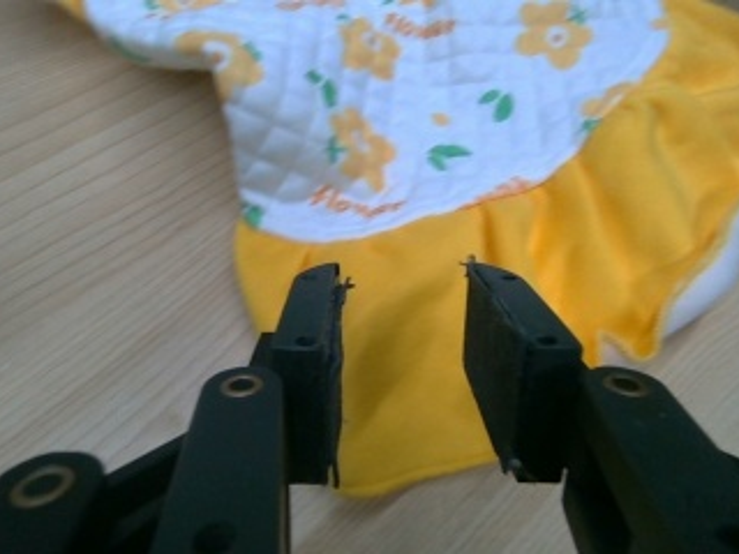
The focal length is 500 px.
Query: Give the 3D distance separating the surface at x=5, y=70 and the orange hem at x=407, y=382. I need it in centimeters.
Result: Close to 18.9 cm.
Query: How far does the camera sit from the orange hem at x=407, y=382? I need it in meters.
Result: It's about 0.139 m away.
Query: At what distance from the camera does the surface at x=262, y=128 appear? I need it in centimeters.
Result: Estimated at 15.8 cm.
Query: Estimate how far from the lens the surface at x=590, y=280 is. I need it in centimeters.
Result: Roughly 15.5 cm from the viewpoint.
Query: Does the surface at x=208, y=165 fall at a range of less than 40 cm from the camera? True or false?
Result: true
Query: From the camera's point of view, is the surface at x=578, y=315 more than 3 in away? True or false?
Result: true
